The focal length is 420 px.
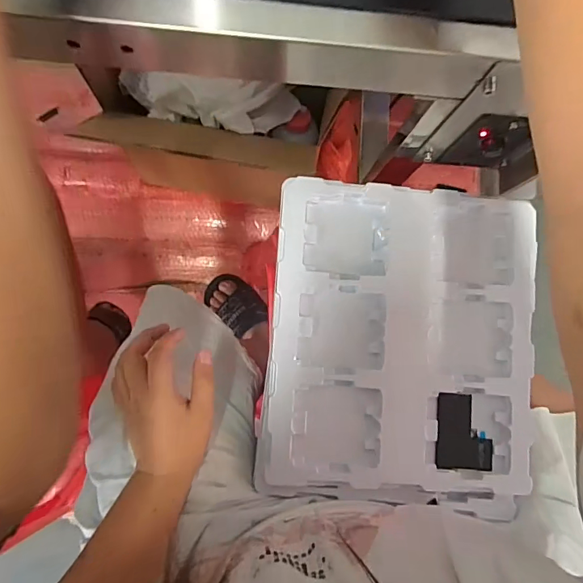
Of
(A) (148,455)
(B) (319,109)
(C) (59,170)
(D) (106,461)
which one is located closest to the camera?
(A) (148,455)

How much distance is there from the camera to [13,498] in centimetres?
20.6

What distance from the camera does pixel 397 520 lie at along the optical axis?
0.874 ft

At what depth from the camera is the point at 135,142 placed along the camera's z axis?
0.600 m

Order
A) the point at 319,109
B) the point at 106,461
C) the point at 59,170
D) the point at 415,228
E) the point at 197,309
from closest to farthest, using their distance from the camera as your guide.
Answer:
the point at 106,461
the point at 415,228
the point at 197,309
the point at 319,109
the point at 59,170

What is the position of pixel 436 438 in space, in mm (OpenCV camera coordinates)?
(153, 154, 440)

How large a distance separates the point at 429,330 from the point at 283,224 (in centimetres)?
19.2

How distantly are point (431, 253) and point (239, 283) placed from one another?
16.96 inches

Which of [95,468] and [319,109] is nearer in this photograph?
[95,468]

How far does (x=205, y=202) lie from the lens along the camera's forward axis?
98.4cm

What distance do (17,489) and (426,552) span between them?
21.1 centimetres

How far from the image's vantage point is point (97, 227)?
0.977 m

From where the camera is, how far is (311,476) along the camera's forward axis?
428mm

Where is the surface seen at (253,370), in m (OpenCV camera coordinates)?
(-0.048, 0.102, 0.548)

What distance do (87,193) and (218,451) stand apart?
2.440 feet

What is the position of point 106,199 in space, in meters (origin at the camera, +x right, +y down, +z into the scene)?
(-0.411, -0.207, 0.950)

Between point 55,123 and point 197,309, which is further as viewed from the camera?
point 55,123

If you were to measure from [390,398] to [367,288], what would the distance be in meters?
0.117

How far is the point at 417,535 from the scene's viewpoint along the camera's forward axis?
0.240 metres

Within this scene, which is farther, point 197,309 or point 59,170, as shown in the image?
point 59,170

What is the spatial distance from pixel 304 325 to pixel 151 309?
185 mm

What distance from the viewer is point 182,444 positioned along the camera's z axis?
0.376m

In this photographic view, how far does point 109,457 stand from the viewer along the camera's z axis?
410mm
